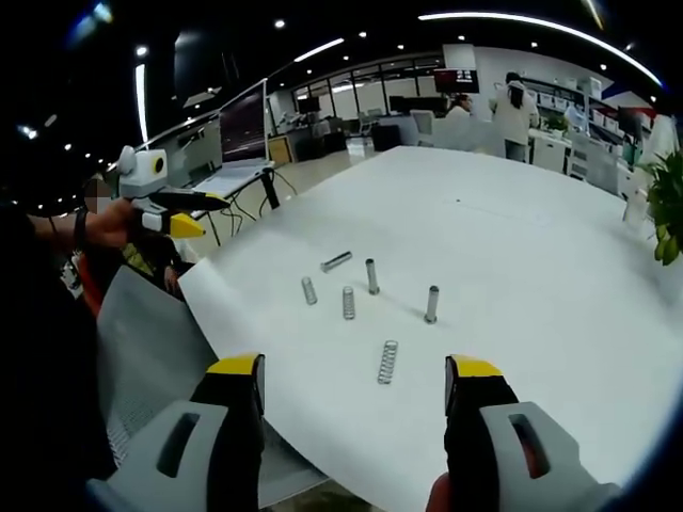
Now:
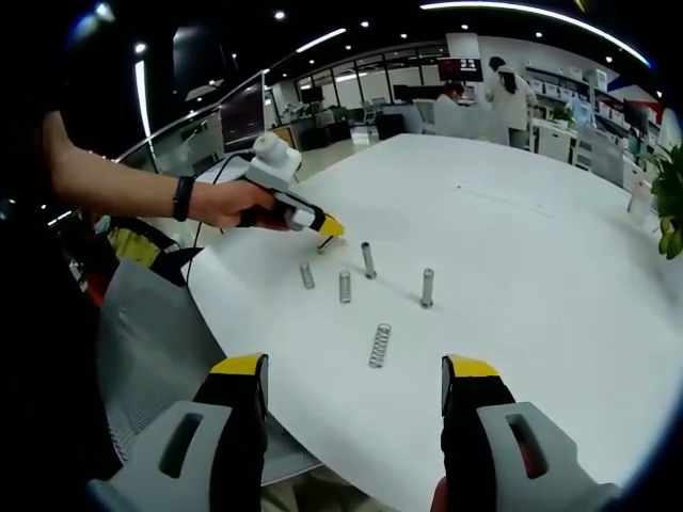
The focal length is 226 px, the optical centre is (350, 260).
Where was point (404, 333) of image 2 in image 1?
[410, 349]
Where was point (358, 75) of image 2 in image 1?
[354, 85]
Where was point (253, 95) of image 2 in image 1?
[253, 104]
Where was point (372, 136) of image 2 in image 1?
[368, 147]
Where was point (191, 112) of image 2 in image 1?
[189, 119]
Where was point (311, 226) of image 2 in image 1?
moved
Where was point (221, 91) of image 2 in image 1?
[220, 98]
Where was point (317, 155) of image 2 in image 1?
[312, 165]
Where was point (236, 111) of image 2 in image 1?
[235, 119]
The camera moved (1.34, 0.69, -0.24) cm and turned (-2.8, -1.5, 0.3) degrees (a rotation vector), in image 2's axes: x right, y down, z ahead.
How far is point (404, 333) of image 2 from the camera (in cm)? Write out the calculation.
Same point in image 1: (410, 349)
Lens distortion: too large to triangulate
Depth by eye ≈ 25.0 cm
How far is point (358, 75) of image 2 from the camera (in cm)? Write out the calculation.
Same point in image 1: (354, 85)
Lens distortion: too large to triangulate
Depth by eye ≈ 422.4 cm
